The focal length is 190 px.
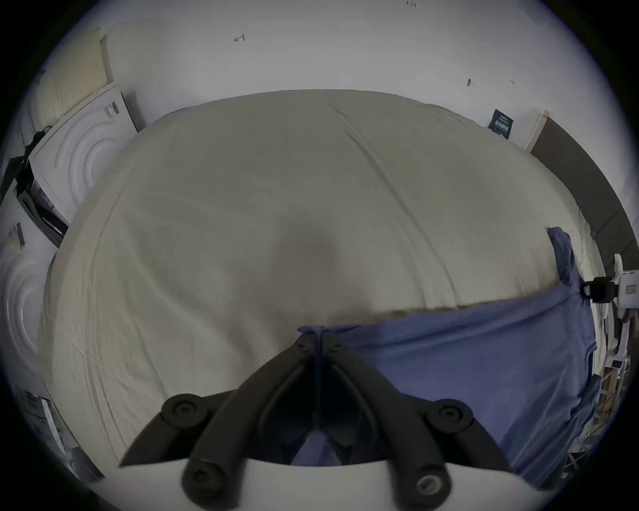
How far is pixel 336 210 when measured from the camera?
0.571 feet

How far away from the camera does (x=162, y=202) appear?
0.619 ft

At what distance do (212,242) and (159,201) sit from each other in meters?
0.141

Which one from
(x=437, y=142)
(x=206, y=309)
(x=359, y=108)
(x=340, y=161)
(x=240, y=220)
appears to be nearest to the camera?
(x=206, y=309)

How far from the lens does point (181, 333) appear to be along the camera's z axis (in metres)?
0.116

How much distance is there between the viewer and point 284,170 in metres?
0.207

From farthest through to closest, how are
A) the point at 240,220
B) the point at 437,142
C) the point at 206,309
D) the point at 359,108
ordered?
the point at 359,108 > the point at 437,142 > the point at 240,220 > the point at 206,309

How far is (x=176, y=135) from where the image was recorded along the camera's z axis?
32.4 centimetres

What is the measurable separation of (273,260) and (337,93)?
63.7 centimetres

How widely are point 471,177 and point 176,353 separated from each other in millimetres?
436

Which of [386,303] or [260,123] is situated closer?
[386,303]

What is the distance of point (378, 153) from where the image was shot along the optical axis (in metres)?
0.234

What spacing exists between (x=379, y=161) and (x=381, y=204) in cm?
8.7

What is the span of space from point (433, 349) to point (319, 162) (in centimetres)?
23.5

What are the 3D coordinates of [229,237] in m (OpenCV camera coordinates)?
(-0.083, -0.017, 0.159)

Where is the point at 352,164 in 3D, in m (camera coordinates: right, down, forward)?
(0.041, -0.114, 0.215)

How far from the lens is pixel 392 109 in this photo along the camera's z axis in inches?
15.12

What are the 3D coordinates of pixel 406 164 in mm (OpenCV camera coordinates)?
(119, -127, 223)

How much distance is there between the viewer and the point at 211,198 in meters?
0.185

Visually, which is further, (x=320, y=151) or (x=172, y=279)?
(x=320, y=151)

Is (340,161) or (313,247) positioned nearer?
(313,247)

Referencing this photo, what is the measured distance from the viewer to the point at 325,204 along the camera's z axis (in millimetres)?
178

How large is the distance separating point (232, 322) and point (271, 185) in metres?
0.144
